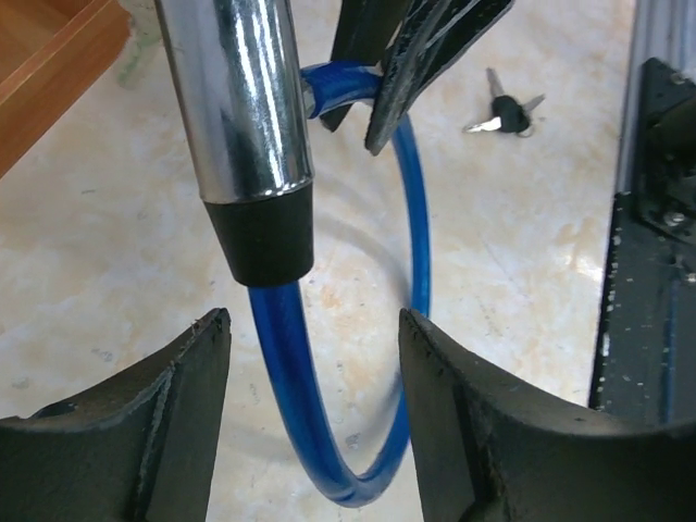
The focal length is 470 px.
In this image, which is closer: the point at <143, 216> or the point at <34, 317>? the point at <34, 317>
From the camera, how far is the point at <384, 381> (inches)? ~11.4 inches
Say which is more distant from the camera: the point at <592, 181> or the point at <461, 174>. the point at <592, 181>
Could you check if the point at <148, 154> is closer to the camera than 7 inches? no
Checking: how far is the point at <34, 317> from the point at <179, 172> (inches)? ~4.4 inches
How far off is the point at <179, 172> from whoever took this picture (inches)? ~10.9 inches
